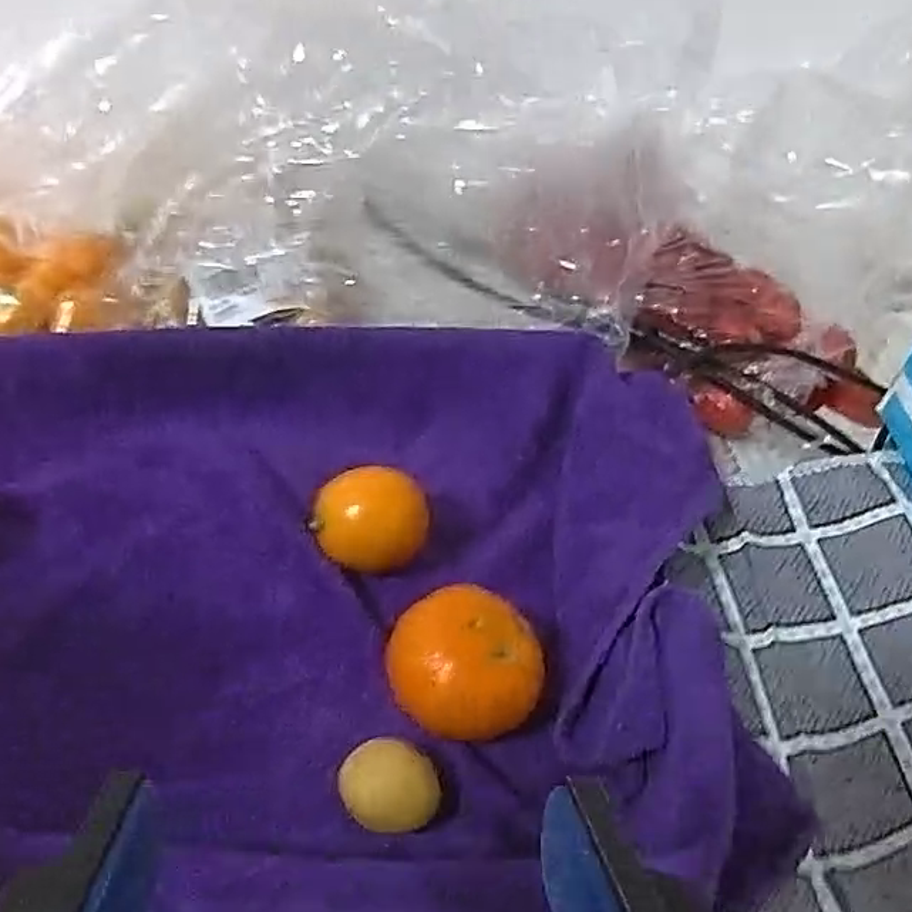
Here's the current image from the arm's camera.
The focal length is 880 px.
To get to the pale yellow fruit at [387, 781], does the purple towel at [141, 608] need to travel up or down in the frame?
Down
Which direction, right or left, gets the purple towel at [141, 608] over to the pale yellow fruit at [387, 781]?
Right
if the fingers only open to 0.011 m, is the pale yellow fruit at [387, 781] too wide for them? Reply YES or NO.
YES
